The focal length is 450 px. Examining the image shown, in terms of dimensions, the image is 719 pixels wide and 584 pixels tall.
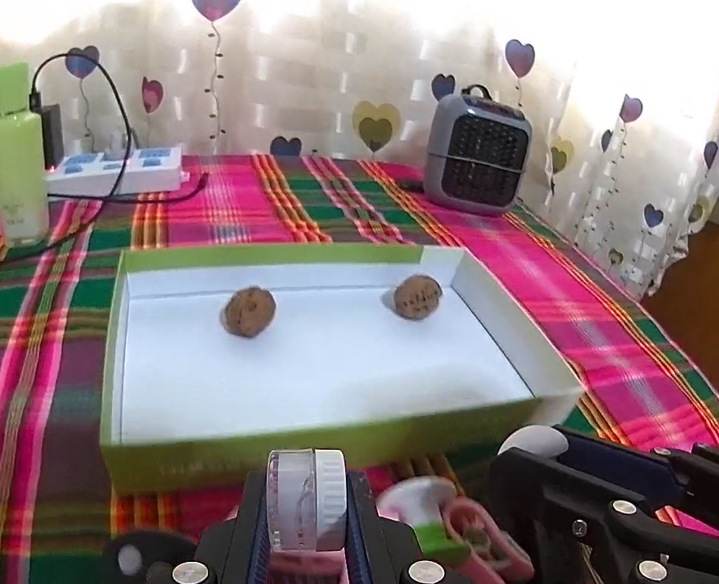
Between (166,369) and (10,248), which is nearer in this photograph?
(166,369)

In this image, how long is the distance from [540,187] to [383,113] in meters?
0.284

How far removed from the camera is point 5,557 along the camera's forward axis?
0.116 m

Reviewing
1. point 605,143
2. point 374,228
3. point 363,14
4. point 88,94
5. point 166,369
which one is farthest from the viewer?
point 605,143

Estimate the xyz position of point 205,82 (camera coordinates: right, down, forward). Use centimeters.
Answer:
(-18.0, -26.8, 50.3)

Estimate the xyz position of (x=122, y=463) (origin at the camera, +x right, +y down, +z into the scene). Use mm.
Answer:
(-88, 62, 144)

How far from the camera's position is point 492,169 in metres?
0.484

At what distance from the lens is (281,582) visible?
14.4 cm

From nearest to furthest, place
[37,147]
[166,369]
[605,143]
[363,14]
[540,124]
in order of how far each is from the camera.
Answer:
[166,369], [37,147], [363,14], [540,124], [605,143]

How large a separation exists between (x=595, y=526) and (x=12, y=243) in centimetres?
41.2

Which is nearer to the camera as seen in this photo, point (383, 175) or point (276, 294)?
point (276, 294)

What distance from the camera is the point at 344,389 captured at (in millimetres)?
238

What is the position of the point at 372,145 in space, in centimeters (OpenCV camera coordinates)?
(2.3, -21.3, 63.9)

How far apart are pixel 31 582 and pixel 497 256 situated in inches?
17.03

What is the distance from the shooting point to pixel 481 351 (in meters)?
0.291

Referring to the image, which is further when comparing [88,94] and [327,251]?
[88,94]

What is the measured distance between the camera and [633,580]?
6.6 centimetres

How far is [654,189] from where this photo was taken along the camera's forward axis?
80.4cm

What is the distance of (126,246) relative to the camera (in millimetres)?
315

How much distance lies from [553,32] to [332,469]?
0.723 metres

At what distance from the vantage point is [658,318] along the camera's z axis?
95.1 centimetres

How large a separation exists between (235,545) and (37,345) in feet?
0.704

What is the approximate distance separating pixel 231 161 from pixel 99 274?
0.279 metres
